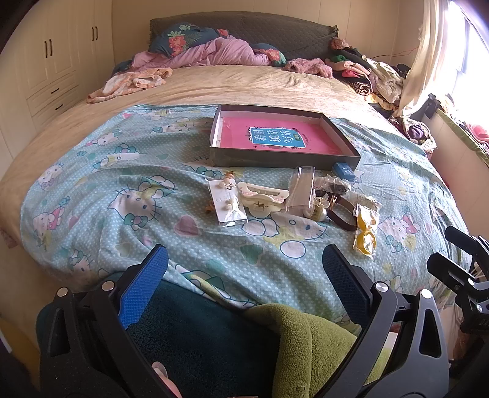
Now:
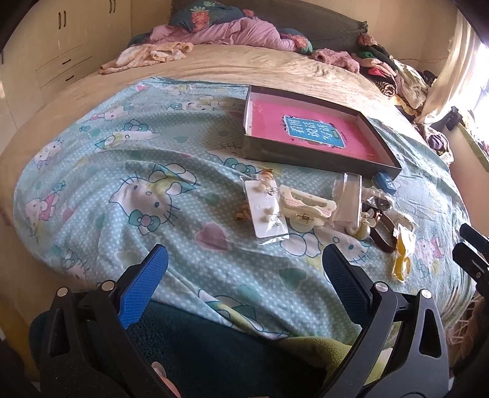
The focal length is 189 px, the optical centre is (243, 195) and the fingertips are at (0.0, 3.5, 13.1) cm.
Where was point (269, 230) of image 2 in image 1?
[229, 216]
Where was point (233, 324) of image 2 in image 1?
[204, 293]
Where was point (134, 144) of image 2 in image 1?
[125, 163]
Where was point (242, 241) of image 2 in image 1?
[209, 226]
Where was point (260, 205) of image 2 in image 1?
[221, 198]
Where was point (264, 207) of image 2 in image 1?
[224, 199]
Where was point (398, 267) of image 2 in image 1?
[360, 241]
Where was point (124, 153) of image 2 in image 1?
[117, 170]
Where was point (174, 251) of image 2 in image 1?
[158, 238]
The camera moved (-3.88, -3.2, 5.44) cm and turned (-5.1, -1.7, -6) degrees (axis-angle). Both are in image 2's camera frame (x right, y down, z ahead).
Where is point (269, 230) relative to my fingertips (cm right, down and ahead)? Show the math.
In image 1: (229, 216)
Lens distortion: small
With the camera's turn undone = (229, 216) rotated by (5.1, 1.7, 6) degrees = (233, 198)
Parallax in x = 233 - 269 = -36 px
Pixels from centre = 233 - 243 = -10 px
Depth = (focal length * move right - pixels from centre * move ahead) / parallax = (189 * (-3.88) - (-10) * 5.44) / (-36) = (-733.32 - (-54.4)) / (-36) = -678.92 / (-36) = 18.9 cm
Right of the camera = (x - centre x) * depth / focal length = (269 - 243) * 18.9 / 189 = 2.6 cm
Down from the camera = (y - centre y) * depth / focal length = (230 - 195) * 18.9 / 189 = 3.5 cm
From the fingertips = (right, down, depth) - fingertips = (2.6, 3.5, 18.9) - (0.0, 3.5, 13.1) = (2.6, 0.0, 5.8) cm
Between the fingers? no
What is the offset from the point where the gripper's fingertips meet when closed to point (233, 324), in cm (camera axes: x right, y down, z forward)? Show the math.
In image 1: (204, 293)
Lens distortion: too large to triangulate
Depth ~ 14.4 cm
Right of the camera ~ -1.0 cm
Down from the camera ~ 12.0 cm
From the fingertips = (right, down, depth) - fingertips = (-1.0, 12.0, 14.4) - (0.0, 3.5, 13.1) = (-1.0, 8.5, 1.3) cm
Between the fingers? no
